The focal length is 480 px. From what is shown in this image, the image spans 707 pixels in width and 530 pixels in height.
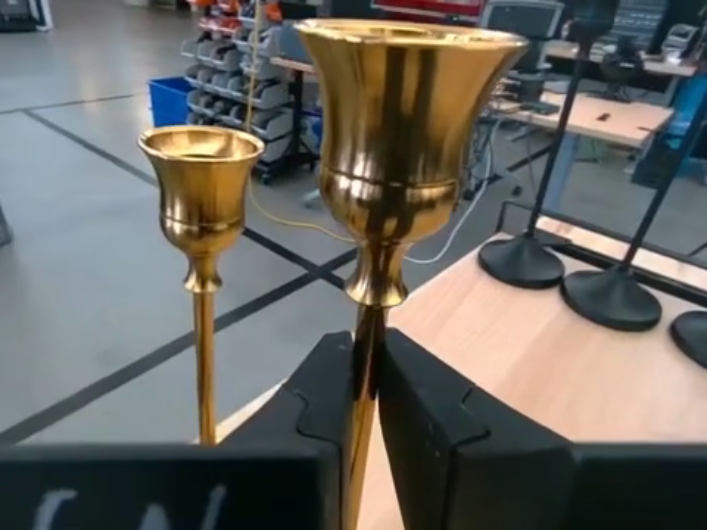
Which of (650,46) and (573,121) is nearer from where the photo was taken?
(573,121)

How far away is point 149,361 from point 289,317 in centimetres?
54.2

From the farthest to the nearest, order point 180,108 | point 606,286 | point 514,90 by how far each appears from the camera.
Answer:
point 180,108 > point 514,90 > point 606,286

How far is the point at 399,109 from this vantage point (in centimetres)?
7.4

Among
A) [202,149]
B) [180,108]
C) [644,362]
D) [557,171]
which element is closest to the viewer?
[202,149]

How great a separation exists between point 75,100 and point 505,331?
4.562 metres

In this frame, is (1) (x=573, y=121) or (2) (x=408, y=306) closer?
(2) (x=408, y=306)

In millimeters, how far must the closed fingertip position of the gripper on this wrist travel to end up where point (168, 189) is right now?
65

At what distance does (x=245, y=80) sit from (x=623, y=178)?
2726 mm

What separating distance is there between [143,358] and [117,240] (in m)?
0.854

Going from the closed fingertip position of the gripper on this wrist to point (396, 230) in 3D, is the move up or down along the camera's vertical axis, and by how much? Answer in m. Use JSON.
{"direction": "up", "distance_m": 0.026}

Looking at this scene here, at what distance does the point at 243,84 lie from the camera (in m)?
2.733

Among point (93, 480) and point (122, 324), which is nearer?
point (93, 480)

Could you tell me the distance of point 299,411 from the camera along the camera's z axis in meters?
0.067

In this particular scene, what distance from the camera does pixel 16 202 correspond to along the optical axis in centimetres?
240.9

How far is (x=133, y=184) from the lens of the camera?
2.721 meters

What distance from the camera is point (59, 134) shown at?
3298 millimetres

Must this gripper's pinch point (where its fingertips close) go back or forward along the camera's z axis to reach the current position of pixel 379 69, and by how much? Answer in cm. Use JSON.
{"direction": "back", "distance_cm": 3.8}

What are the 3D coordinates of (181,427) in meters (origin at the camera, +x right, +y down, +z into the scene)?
(-0.507, 0.480, 1.369)

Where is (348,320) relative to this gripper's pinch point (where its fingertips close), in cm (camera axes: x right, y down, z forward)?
(-2.7, 19.8, 177.9)

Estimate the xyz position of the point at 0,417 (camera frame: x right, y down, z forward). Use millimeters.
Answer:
(-1037, 448, 1321)

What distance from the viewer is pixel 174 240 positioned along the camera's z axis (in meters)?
0.125

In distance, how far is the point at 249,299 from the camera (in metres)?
1.933

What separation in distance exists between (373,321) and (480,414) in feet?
0.111

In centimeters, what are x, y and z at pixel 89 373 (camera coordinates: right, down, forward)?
(-87.0, 35.6, 150.4)

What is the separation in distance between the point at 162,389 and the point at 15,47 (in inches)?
218.36

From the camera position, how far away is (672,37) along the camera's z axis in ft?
11.815
